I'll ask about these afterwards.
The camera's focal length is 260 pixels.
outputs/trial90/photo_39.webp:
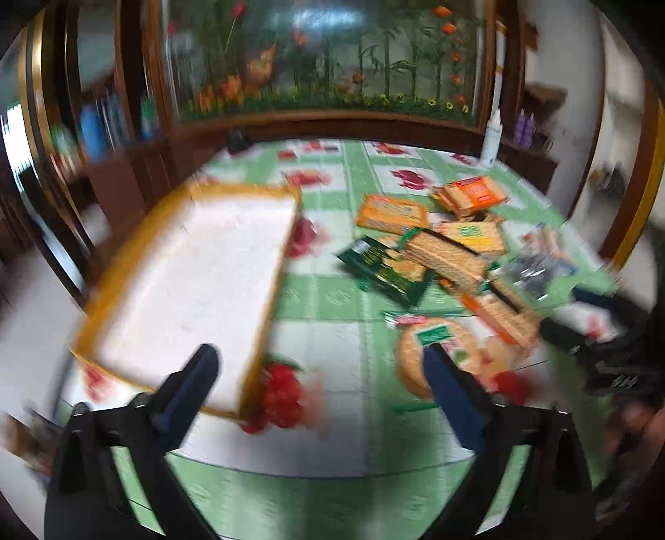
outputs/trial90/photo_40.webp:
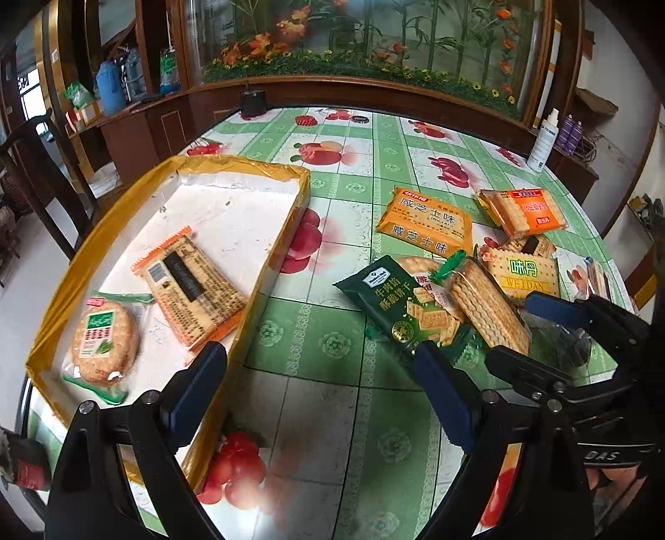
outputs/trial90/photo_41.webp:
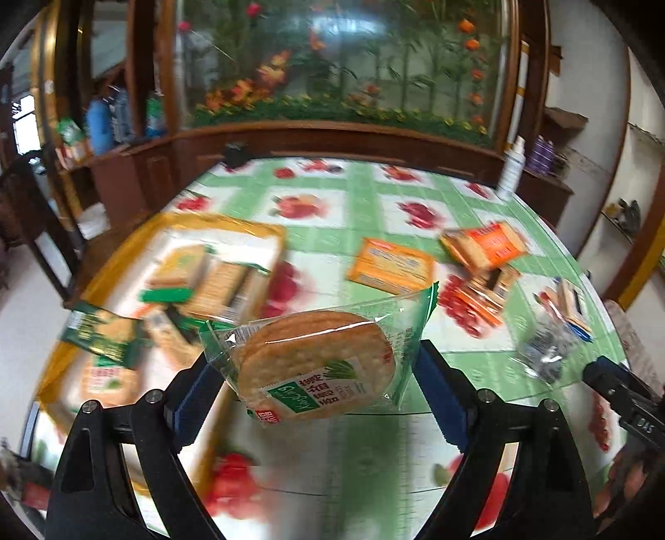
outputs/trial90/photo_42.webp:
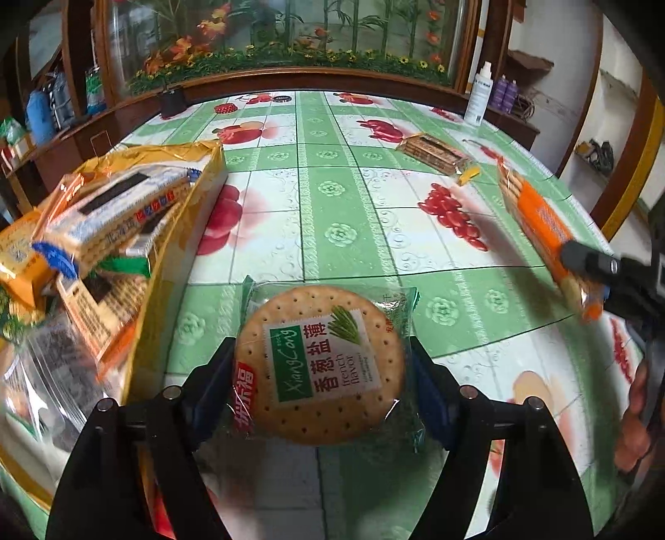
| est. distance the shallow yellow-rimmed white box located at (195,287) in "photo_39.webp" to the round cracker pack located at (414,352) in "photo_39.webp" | 235 millimetres |
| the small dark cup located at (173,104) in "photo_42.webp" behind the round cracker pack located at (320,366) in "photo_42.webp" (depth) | 276 millimetres |
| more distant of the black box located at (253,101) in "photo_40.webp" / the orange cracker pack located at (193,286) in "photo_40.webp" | the black box |
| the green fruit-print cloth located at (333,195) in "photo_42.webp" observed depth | 211 millimetres |
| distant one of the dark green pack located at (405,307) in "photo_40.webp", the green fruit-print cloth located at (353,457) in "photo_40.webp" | the dark green pack |
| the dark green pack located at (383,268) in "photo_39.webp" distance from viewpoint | 241 millimetres |
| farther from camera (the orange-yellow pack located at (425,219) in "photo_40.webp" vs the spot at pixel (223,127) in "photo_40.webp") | the spot at pixel (223,127) in "photo_40.webp" |
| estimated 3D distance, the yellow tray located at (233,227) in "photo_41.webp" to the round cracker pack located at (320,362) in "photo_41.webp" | 255 millimetres |
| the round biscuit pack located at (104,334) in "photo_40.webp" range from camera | 146 millimetres |
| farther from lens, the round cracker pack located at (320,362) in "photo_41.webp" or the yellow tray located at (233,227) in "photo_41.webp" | the yellow tray |
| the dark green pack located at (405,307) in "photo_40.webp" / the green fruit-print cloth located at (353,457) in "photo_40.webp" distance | 103 millimetres |
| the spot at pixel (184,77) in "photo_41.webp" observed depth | 925 millimetres |
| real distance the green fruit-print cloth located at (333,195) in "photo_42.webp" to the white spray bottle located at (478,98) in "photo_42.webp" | 520 millimetres |
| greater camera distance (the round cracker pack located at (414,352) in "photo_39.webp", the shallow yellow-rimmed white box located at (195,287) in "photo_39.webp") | the shallow yellow-rimmed white box |
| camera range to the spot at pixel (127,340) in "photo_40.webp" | 148 millimetres |
